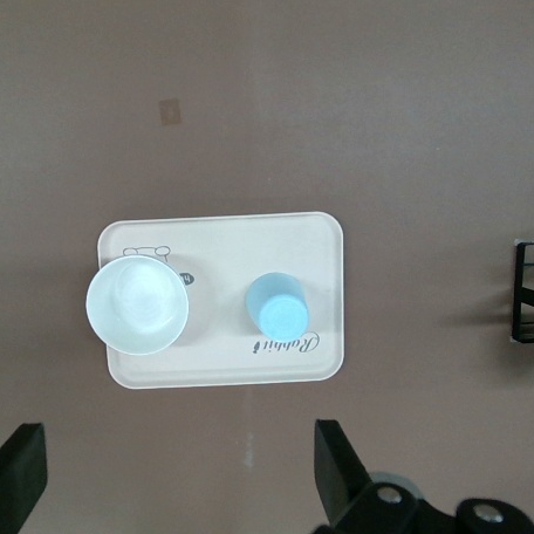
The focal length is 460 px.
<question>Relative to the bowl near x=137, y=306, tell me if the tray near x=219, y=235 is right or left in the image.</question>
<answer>right</answer>
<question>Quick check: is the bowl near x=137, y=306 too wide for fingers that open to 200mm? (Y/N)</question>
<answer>N</answer>
